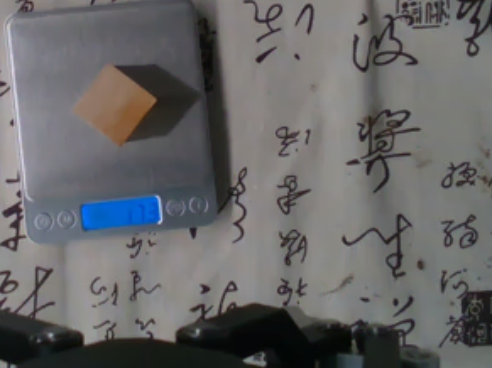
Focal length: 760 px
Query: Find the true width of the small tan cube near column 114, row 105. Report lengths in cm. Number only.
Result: 3.1
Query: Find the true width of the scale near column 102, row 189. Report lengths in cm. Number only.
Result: 10.1
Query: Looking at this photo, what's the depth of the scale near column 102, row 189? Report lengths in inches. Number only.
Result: 16.1
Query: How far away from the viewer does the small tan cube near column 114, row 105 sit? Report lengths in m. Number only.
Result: 0.377
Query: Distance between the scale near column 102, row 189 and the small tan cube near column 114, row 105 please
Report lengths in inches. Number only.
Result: 2.2
